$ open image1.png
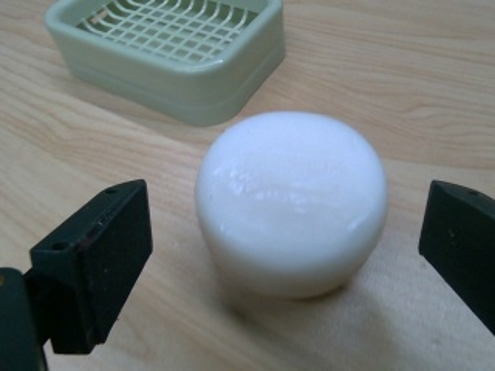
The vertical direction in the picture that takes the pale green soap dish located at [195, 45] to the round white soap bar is down.
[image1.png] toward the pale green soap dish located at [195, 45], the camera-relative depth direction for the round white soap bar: farther
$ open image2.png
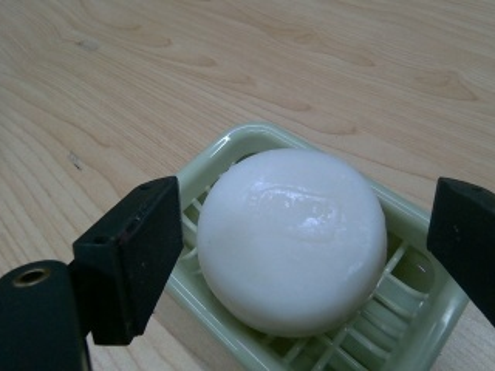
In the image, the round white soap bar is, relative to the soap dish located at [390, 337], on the left.
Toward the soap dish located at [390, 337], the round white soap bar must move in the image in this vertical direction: down.
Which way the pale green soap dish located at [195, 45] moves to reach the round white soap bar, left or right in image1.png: right.
